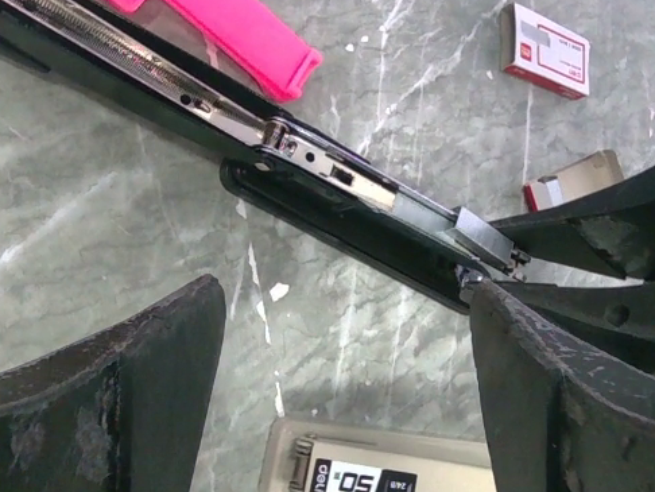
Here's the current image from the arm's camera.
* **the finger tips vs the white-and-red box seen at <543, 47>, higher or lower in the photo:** lower
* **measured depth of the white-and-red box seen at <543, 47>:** 34.3 cm
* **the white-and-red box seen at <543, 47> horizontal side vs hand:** right
